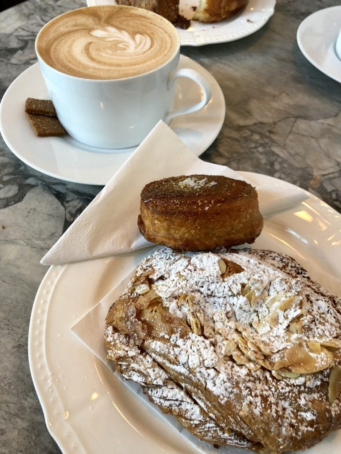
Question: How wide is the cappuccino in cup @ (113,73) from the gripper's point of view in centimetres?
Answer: 10.3

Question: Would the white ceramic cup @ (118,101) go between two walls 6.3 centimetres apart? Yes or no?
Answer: No

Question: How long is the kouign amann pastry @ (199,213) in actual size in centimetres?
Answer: 7.3

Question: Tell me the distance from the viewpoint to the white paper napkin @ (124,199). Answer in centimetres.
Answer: 34.8

